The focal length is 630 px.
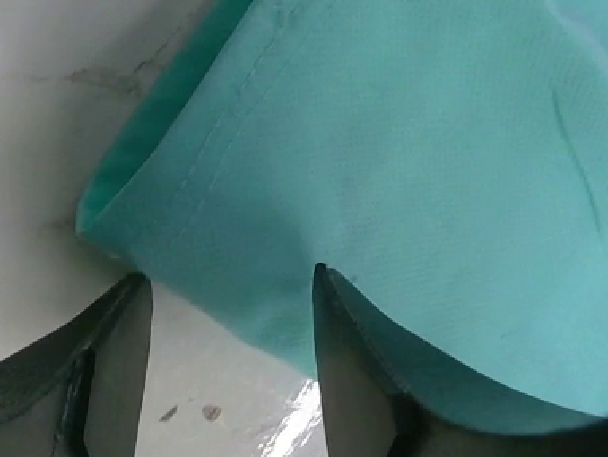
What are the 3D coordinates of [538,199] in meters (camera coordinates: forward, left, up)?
(0.188, -0.067, 0.008)

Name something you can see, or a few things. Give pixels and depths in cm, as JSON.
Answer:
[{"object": "teal t-shirt", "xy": [465, 112], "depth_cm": 16.9}]

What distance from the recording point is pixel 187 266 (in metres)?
0.149

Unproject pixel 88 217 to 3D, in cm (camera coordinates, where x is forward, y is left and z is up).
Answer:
(13.8, 4.9, 0.3)

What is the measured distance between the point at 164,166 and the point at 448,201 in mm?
79

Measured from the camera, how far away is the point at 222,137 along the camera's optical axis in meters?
0.143

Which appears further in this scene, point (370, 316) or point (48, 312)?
point (48, 312)

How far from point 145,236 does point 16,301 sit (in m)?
0.034

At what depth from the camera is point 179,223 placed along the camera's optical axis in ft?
0.474

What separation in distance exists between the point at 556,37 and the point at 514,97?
20 mm

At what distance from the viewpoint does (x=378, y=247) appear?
16.8 cm

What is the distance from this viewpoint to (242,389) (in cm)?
16.9

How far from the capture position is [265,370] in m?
0.170

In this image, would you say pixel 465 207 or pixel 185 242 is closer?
pixel 185 242

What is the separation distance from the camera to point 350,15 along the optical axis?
0.481 ft

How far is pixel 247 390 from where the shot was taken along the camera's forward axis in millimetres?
170

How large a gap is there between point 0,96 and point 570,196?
159 millimetres

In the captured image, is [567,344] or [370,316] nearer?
[370,316]
